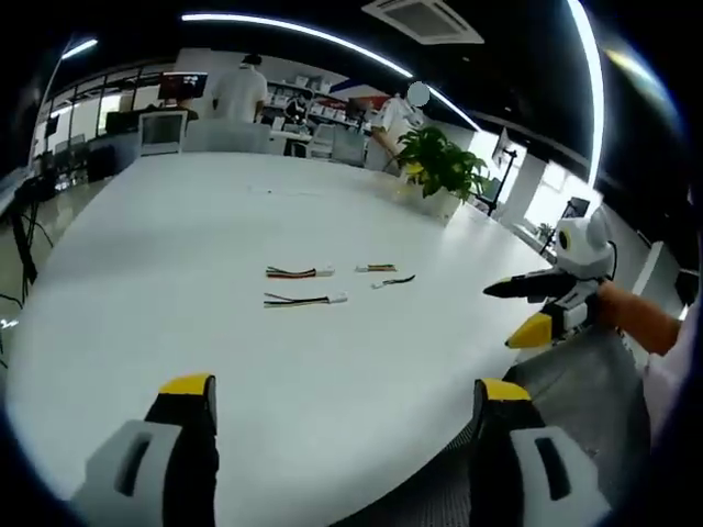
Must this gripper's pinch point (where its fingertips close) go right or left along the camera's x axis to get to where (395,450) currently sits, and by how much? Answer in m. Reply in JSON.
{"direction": "right", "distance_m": 0.039}

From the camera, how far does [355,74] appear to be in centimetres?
387.3

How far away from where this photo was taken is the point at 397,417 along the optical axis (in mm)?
174

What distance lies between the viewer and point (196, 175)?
523mm

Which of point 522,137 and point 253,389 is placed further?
point 522,137

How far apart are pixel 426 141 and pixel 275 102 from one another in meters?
4.884

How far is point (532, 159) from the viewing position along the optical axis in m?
3.285

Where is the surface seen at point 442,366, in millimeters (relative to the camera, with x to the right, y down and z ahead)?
(106, 108, 239)

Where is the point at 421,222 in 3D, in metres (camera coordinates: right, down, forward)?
(0.218, -0.154, 0.684)

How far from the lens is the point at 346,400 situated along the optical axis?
0.584 ft

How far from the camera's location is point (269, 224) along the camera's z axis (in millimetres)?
394

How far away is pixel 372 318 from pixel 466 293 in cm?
23.1

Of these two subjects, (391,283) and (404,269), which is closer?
(391,283)

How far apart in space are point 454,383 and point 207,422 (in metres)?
0.244

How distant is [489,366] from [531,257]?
3.621 ft

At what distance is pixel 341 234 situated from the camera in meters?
0.441

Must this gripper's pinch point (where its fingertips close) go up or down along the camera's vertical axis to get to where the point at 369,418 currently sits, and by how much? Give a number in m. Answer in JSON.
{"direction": "down", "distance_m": 0.073}

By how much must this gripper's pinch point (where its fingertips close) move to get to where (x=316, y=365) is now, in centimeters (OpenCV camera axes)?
(-2.8, 3.5, 7.6)

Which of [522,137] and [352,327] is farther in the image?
[522,137]

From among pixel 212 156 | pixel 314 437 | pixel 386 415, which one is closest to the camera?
pixel 314 437

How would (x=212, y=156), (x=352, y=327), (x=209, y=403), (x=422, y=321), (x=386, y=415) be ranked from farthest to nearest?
(x=212, y=156)
(x=422, y=321)
(x=352, y=327)
(x=386, y=415)
(x=209, y=403)

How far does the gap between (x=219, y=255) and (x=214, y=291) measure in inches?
2.92

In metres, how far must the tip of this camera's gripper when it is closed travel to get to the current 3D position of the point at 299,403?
0.078

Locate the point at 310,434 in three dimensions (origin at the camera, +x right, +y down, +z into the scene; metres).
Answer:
(-0.031, 0.123, 0.143)

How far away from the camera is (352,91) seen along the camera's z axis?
13.653 ft

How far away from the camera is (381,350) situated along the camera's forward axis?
0.777 feet

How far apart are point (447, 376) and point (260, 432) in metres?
0.200
